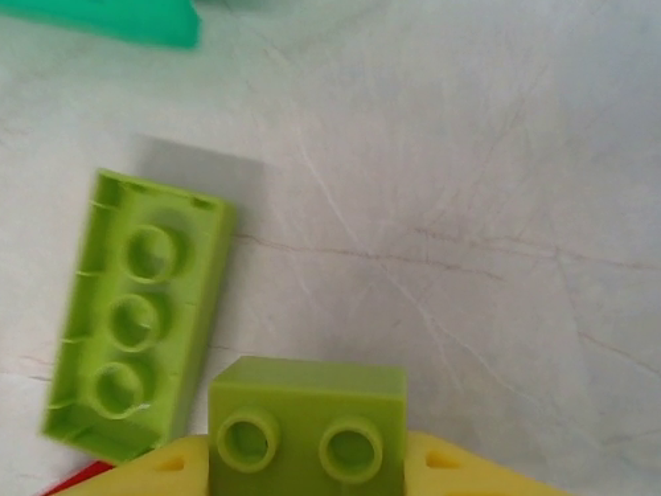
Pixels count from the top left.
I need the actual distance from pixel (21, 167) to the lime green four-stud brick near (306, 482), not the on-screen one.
11.2 cm
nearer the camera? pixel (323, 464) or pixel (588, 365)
pixel (323, 464)
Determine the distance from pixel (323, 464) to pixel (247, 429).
1.3 cm
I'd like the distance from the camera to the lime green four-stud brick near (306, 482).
7.4 cm
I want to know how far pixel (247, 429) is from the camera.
7.6 cm
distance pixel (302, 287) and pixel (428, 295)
2.9 cm
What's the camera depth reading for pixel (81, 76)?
13.0 cm
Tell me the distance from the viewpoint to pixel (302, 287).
12.0 cm
